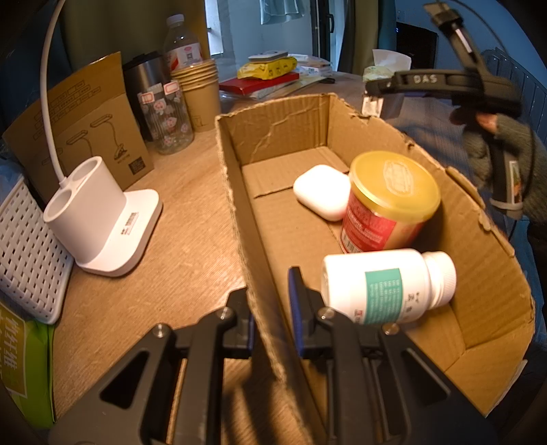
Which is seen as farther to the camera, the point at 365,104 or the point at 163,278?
the point at 365,104

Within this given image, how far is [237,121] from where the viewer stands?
0.183 m

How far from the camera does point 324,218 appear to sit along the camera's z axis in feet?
0.520

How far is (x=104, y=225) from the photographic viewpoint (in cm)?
15.1

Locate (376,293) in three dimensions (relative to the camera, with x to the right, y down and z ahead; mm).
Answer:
(46, 32, 80)

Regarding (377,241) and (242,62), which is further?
(242,62)

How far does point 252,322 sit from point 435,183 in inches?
4.82

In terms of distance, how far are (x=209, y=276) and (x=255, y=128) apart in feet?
0.473

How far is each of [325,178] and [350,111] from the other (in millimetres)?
75

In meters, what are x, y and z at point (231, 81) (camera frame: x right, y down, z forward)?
(-0.093, -0.318, 0.396)

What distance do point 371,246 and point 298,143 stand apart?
0.150m

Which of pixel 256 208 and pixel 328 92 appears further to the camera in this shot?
pixel 328 92

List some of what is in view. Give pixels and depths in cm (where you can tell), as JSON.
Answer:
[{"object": "paper cups", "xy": [200, 92], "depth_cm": 25.4}, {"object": "cardboard box", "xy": [236, 178]}]

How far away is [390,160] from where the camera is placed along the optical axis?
0.359 ft

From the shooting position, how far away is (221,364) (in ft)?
0.191

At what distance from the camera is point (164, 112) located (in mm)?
223

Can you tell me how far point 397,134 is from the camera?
0.124 metres

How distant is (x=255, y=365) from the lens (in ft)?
0.331
